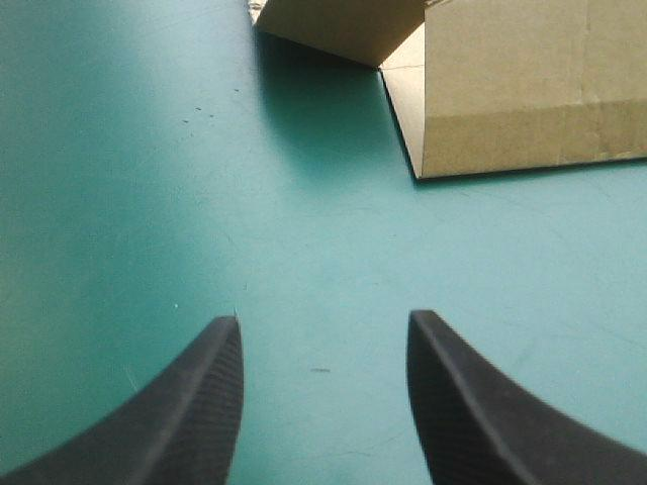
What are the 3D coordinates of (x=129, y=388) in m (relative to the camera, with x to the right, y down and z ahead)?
(-0.088, 0.080, 0.235)

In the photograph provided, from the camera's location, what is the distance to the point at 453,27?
0.274 m

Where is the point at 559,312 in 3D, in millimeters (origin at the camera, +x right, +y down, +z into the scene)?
(125, 50, 262)

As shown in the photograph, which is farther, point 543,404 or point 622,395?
point 622,395

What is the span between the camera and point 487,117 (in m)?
0.290

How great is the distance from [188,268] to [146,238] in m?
0.031

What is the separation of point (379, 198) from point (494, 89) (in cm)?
8.9

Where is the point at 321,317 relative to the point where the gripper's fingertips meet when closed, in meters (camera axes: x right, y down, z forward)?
(0.000, 0.020, 0.137)

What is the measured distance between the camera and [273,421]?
0.751 ft

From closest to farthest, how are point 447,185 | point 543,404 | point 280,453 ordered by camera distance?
point 543,404 < point 280,453 < point 447,185

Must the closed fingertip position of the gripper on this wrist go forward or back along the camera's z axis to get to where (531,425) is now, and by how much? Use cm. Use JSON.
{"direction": "back", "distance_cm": 4.9}

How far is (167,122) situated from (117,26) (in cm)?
10.8

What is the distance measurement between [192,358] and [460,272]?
0.205 meters

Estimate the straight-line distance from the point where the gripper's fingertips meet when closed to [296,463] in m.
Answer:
0.126

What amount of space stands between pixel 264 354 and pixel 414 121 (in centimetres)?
18.1

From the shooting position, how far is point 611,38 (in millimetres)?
287

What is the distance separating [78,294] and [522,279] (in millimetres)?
234

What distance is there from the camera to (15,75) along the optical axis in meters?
0.346

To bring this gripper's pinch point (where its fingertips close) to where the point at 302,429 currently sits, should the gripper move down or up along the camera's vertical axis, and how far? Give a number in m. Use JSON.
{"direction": "down", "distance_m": 0.065}

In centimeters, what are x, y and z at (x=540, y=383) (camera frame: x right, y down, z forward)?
(10.6, 8.0, 24.2)

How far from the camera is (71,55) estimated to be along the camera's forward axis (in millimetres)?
358

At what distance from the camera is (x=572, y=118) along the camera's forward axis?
29.9cm

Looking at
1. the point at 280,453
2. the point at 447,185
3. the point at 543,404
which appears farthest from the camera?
the point at 447,185

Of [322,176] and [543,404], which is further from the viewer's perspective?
[322,176]

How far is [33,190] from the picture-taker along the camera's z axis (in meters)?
0.295

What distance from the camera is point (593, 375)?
0.804ft

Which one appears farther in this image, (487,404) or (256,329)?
(256,329)
